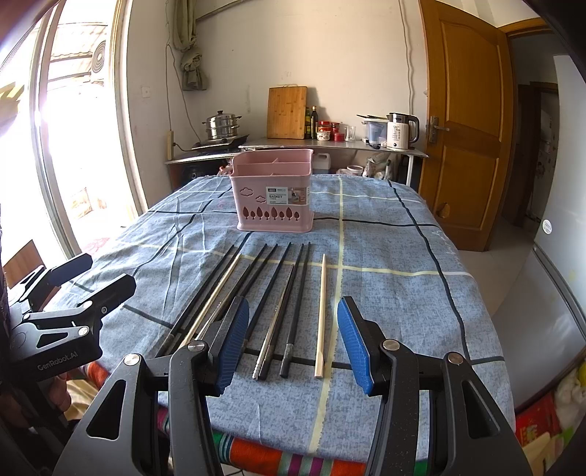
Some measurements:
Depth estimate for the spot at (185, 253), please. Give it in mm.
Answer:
About 372 mm.
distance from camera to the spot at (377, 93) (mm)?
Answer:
Roughly 1340 mm.
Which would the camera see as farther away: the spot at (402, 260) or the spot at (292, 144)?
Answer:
Probably the spot at (292, 144).
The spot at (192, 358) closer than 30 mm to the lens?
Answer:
Nope.
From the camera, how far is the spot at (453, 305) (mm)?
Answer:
Looks like 235 mm.
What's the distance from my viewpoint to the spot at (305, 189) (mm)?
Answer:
Roughly 378 mm.
